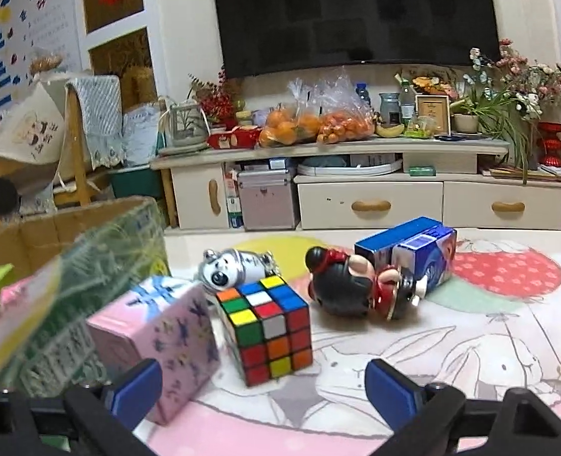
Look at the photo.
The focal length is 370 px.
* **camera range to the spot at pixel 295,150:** 53.3 in
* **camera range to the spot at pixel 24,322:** 6.8 in
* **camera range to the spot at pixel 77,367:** 8.4 in
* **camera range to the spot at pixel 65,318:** 8.2 in
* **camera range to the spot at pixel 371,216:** 53.8 in
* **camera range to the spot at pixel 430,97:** 52.6 in
